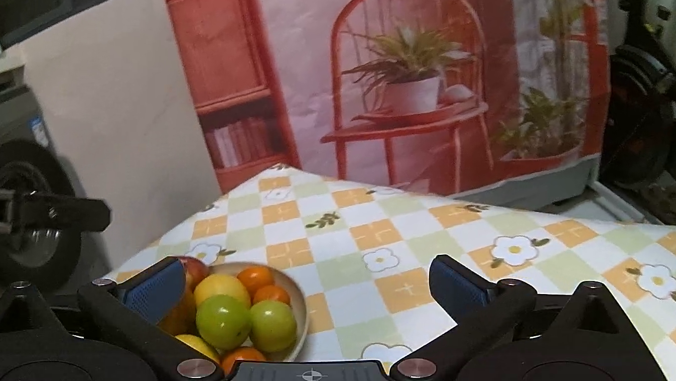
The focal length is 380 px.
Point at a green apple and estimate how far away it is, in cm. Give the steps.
Pixel: (273, 332)
Opposite edges: (251, 326), (296, 325)
Apparent size = √((296 − 251)² + (326 − 325)²) = 45 px
Real size ≈ 3.7 cm
Depth = focal length × real size ÷ apparent size = 380 × 3.7 ÷ 45 = 31.2 cm
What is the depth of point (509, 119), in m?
0.931
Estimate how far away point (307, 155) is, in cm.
91.4
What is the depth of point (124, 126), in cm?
113.4
